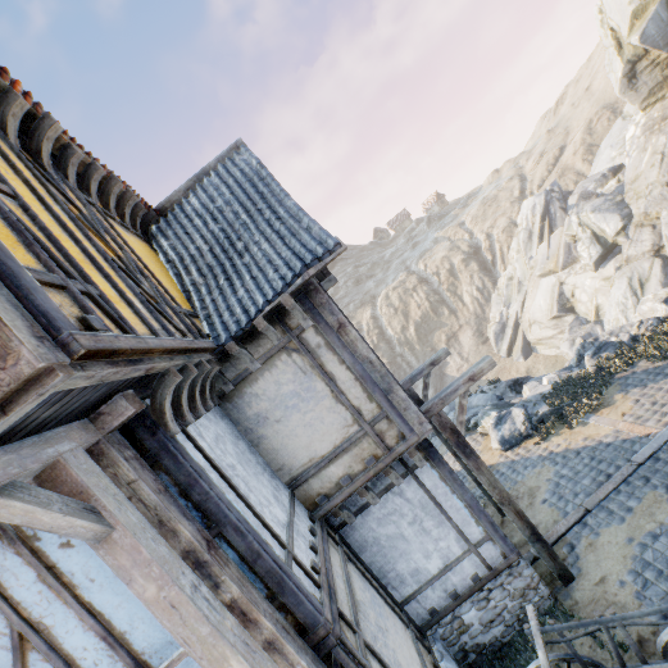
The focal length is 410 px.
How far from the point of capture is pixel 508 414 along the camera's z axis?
12.5 m

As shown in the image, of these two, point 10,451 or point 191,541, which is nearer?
point 10,451

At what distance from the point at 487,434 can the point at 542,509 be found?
182 inches

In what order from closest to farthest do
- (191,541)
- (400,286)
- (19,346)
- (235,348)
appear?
1. (19,346)
2. (191,541)
3. (235,348)
4. (400,286)

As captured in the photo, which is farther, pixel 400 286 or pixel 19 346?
pixel 400 286

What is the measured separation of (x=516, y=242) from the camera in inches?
1778

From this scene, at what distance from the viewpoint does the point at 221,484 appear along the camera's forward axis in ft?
13.7

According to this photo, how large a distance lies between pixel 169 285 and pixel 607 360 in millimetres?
11979

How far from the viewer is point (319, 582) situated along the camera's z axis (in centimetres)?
441

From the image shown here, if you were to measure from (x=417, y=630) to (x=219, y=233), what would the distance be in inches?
298

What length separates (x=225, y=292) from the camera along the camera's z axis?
21.1 feet

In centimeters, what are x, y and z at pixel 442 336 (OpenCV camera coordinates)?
(1342, 43, 5004)

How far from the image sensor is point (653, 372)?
1040 centimetres

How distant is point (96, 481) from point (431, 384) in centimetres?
4470

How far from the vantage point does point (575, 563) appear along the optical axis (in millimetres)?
7225

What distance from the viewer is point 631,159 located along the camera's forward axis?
31568 millimetres

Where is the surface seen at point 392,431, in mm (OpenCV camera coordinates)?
(917, 1520, 6248)

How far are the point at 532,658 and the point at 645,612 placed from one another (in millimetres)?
2848

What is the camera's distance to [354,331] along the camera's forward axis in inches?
246

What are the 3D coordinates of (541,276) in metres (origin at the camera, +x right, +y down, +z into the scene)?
(19.59, -5.34, 38.44)

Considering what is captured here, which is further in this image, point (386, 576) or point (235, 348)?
point (386, 576)

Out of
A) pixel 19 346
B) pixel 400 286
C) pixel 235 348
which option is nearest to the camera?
pixel 19 346

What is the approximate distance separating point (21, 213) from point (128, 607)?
345 cm
